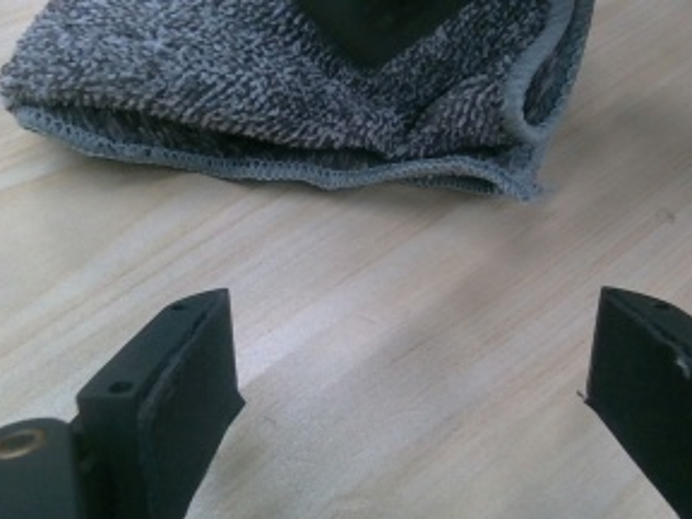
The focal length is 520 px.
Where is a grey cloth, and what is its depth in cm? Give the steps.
Location: (207, 87)
Opposite edges: (6, 99), (565, 99)
Apparent size = 565 − 6 = 559 px
Physical size ≈ 14.9 cm
Distance = focal length × physical size / apparent size = 520 × 14.9 / 559 = 13.9 cm
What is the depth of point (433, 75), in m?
0.15
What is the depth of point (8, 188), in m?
0.14
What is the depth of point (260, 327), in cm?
13.5
